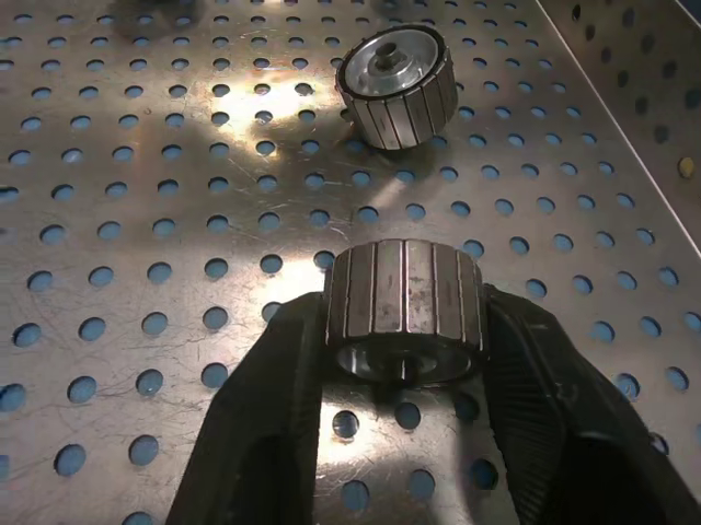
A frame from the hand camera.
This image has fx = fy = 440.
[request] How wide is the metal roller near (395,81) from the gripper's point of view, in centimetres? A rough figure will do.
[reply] 3 centimetres
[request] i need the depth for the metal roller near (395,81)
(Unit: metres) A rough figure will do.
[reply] 0.13 metres
